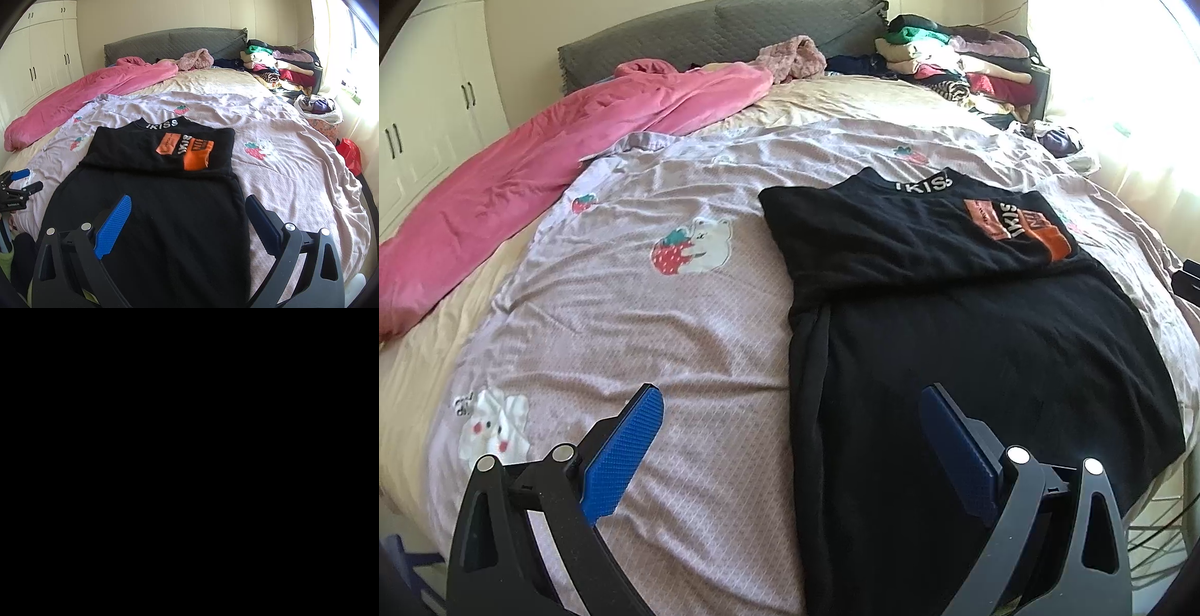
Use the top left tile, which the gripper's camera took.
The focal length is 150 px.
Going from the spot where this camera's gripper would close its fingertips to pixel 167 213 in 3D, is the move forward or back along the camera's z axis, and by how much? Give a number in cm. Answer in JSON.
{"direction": "forward", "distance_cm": 8.6}

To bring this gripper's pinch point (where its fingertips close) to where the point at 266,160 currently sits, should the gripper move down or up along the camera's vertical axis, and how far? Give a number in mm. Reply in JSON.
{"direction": "up", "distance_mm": 26}

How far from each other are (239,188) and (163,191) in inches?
5.15

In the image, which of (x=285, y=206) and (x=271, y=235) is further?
(x=285, y=206)

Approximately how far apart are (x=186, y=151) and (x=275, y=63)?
1649 mm

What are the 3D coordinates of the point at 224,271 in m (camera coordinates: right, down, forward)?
(0.048, 0.153, 0.143)

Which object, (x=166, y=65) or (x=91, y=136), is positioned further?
(x=166, y=65)

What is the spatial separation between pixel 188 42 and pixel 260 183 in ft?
6.807

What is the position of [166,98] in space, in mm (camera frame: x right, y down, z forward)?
(-99, -265, 621)

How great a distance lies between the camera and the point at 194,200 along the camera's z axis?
23.1 centimetres

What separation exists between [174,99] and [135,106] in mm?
179

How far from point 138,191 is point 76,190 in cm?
15.6

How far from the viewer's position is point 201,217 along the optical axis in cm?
20.6

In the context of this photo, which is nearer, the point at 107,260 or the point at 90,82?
the point at 107,260

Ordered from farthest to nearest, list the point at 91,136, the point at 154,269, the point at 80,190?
the point at 91,136 > the point at 80,190 > the point at 154,269

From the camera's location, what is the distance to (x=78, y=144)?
1.307 feet

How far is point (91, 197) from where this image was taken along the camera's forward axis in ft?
0.777

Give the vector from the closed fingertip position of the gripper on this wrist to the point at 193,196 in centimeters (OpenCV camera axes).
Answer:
(0.7, 3.0, 10.8)

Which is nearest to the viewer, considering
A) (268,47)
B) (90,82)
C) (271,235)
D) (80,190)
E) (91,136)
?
(271,235)

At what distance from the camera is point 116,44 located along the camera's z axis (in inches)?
61.71

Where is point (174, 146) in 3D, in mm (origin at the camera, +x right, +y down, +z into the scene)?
(-32, -22, 332)

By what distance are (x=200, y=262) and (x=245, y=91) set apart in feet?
2.856

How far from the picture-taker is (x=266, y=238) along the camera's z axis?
2.74 inches

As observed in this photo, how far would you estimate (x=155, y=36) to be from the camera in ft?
4.998

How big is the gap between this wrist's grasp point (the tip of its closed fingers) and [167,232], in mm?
102

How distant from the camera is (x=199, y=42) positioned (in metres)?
1.524

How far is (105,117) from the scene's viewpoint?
51.6cm
